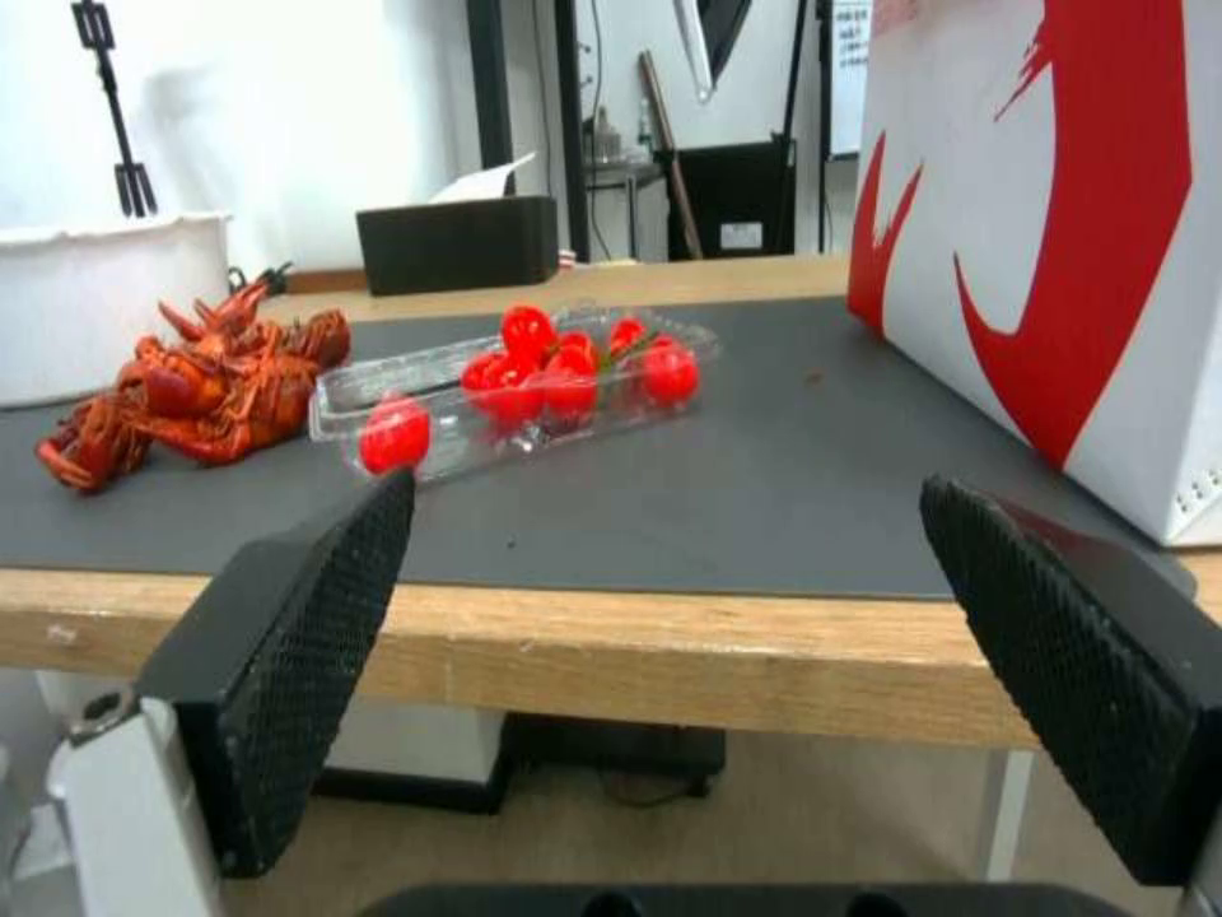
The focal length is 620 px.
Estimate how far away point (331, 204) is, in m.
0.878
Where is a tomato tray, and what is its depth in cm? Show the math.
Pixel: (460, 431)
Edges: (315, 441), (716, 340)
Size in pixels = √((716 − 315)² + (441 − 340)²) = 414 px
True size ≈ 20.5 cm
Depth = focal length × true size / size in pixels = 620 × 20.5 / 414 = 30.7 cm
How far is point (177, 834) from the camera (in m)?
0.062
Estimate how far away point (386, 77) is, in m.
0.817
